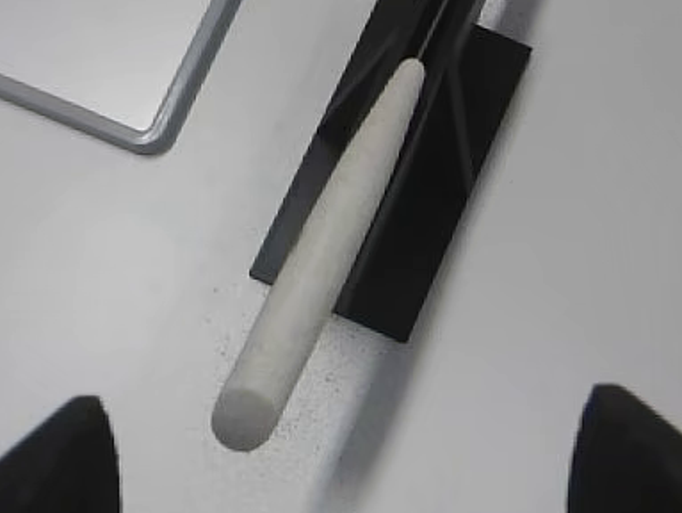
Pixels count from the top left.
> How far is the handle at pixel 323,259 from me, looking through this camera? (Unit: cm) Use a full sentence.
In this image, the depth of the handle at pixel 323,259 is roughly 25.1 cm.
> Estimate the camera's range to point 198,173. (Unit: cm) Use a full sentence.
From the viewpoint of this photo, point 198,173 is 40.9 cm away.
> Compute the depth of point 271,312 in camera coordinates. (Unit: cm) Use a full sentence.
The distance from the camera to point 271,312 is 24.7 cm.
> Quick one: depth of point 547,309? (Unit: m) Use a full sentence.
From where the picture was taken, point 547,309 is about 0.396 m away.
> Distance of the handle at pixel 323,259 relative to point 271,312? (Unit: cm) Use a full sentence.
In the real scene, point 271,312 and the handle at pixel 323,259 are separated by 2.1 cm, point to point.
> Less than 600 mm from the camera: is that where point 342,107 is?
Yes
